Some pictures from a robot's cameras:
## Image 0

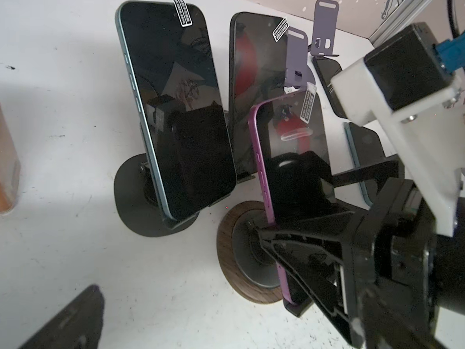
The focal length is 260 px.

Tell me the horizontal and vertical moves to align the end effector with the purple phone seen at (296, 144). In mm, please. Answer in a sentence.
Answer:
I'd say 52 mm to the right and 1 mm up.
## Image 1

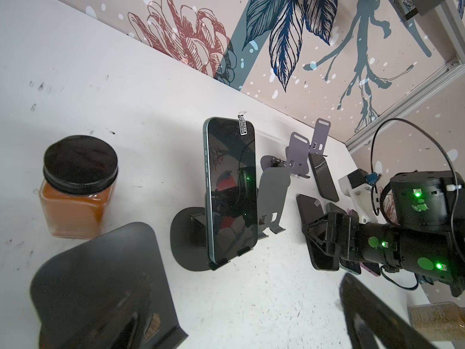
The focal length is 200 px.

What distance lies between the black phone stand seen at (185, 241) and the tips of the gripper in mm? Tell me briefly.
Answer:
181 mm away.
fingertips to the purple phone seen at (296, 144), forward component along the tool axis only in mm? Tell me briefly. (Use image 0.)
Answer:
About 112 mm, forward only.
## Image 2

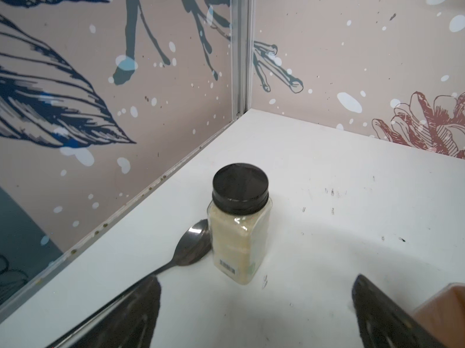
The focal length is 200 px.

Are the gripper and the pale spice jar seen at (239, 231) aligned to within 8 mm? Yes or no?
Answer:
no
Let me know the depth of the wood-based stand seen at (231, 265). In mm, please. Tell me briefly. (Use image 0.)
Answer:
Estimated at 244 mm.
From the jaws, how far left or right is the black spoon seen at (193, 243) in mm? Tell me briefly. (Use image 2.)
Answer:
Around 61 mm to the left.
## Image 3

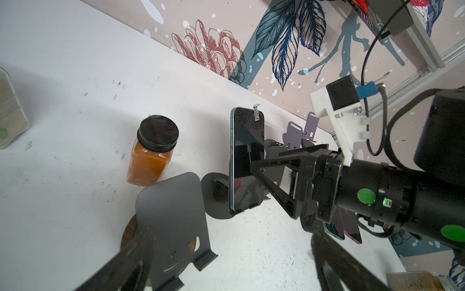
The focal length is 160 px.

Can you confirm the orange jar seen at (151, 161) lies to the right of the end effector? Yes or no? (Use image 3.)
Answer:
no
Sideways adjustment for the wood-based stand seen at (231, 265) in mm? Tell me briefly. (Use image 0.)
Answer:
About 4 mm to the right, I think.
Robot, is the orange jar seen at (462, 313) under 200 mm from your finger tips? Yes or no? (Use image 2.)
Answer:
yes
